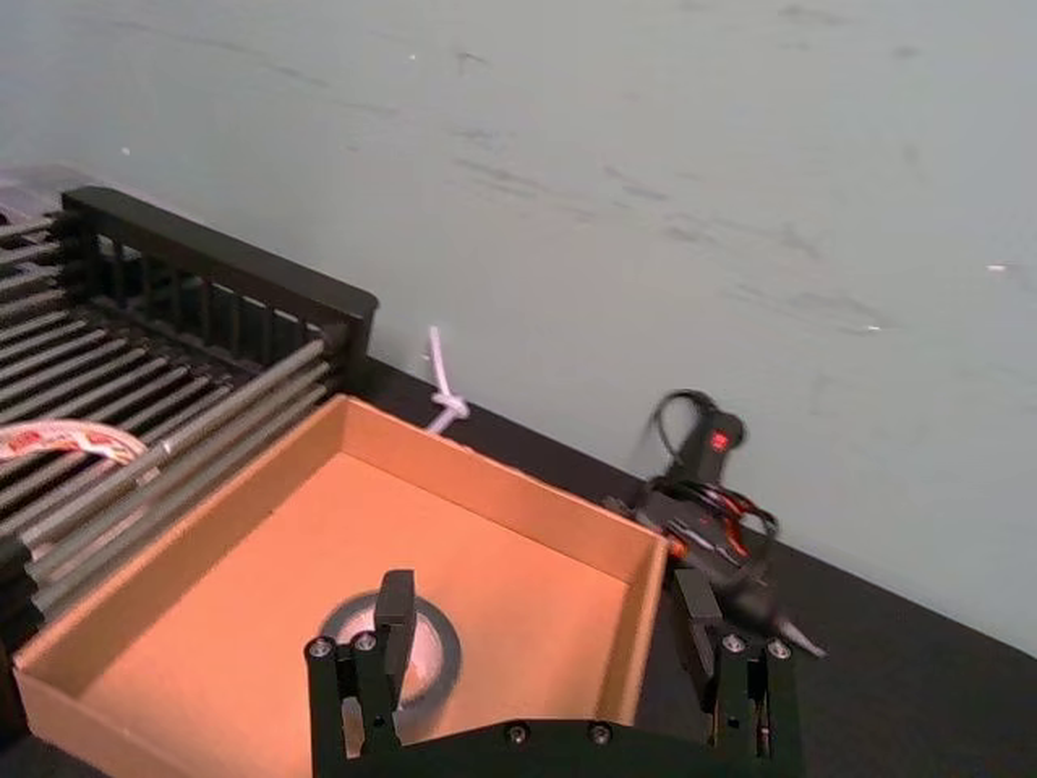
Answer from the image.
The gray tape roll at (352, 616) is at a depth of 265 millimeters.
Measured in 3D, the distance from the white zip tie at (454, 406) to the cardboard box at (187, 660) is 223 millimeters.
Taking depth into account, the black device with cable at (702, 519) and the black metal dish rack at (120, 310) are 386 millimeters apart.
